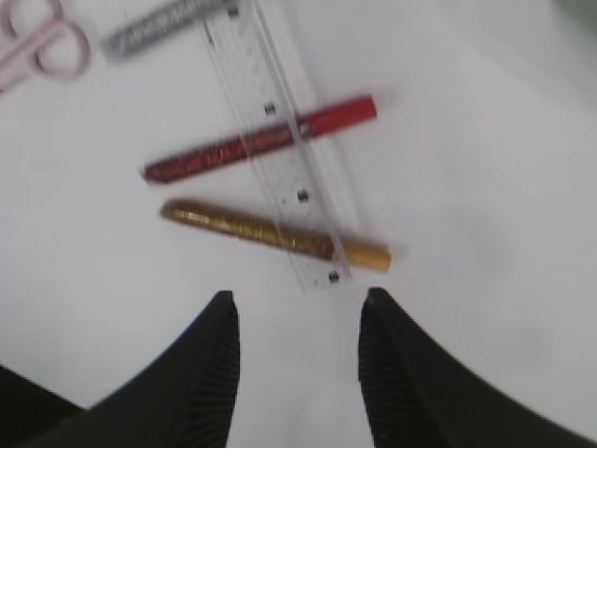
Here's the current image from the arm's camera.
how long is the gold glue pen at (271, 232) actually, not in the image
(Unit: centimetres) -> 13.0
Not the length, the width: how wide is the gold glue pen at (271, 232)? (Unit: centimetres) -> 1.3
